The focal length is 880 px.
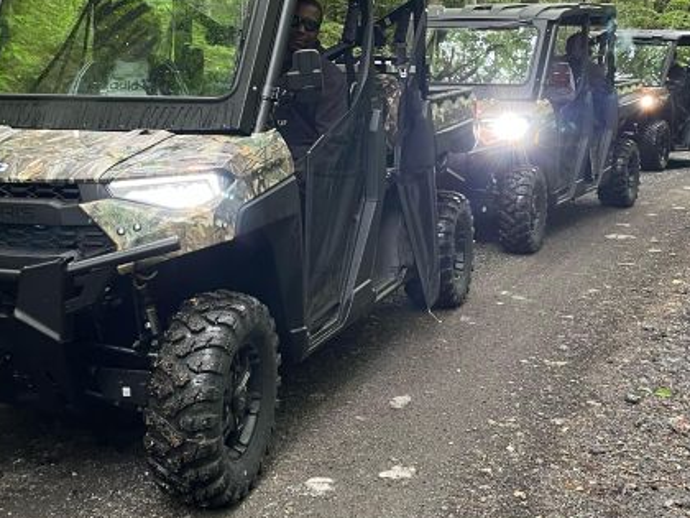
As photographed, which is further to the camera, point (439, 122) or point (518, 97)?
point (518, 97)

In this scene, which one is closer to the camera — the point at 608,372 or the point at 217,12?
the point at 217,12

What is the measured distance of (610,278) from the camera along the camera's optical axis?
7.17 m

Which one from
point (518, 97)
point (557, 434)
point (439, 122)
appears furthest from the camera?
point (518, 97)

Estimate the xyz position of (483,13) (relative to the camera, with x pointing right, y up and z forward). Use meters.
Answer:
(1.39, 2.44, 8.53)

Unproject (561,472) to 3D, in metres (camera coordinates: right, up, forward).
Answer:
(0.97, -0.95, 4.02)

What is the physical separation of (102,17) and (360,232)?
1711 millimetres

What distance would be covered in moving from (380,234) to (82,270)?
2.27 metres

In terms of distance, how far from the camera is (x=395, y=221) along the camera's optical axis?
5336 millimetres

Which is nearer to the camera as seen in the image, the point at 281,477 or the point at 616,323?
the point at 281,477

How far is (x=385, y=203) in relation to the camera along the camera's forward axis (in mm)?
5198

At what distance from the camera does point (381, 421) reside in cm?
454

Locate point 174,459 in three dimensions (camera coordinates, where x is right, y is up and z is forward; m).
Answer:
(-0.63, -0.74, 3.40)

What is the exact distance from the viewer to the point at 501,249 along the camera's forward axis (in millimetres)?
7989

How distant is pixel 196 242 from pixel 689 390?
2988 mm

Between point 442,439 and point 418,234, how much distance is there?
151 centimetres

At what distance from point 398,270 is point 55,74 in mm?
2353

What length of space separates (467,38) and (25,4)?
16.8 ft

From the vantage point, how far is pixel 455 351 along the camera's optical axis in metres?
5.57

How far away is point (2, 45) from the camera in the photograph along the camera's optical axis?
4284 millimetres

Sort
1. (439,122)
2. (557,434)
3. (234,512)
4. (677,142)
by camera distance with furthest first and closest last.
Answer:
(677,142) > (439,122) > (557,434) > (234,512)

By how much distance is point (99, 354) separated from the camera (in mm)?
3547

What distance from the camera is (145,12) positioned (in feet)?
13.5
